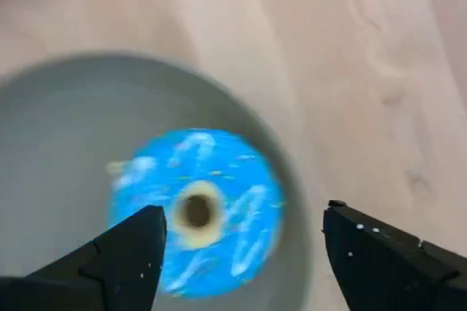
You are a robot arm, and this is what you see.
- How far should the hand move laterally to line up with the blue donut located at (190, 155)? Give it in millimetres.
- 21 millimetres left, roughly.
- What's the lateral misalignment of the grey plate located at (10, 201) relative to the jaws? Give it in millimetres.
- Roughly 115 millimetres left.
- Guess how far the blue donut is from the lens. Give it in millimetres.
- It's 142 millimetres away.
- on the wrist cam picture how far up or down is the blue donut from where the fingers aim
Give it in millimetres.
- I'd say 7 millimetres up.
